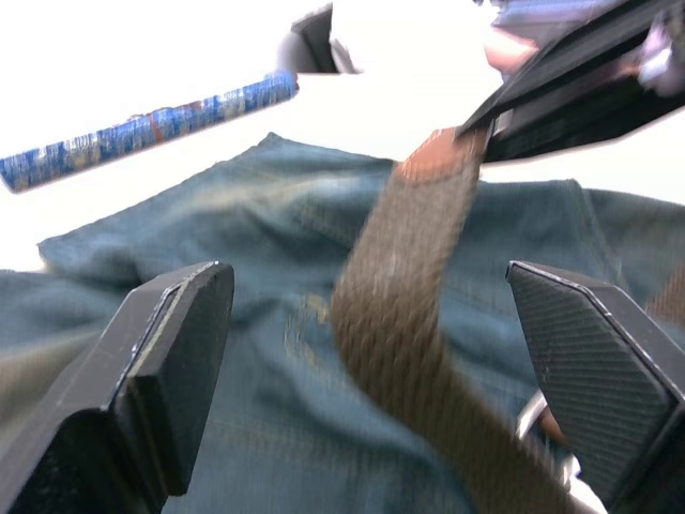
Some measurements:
Query: Pick the nearer of point (531, 345) and point (285, 359).
Result: point (531, 345)
Query: I need to know: is point (301, 404) nearer the camera than point (560, 95) is?
Result: no
Query: How far is it from point (531, 345) over to point (529, 184)?
Result: 20.8 cm
Query: Out of point (331, 48) and point (529, 184), which is closer in?
Result: point (529, 184)
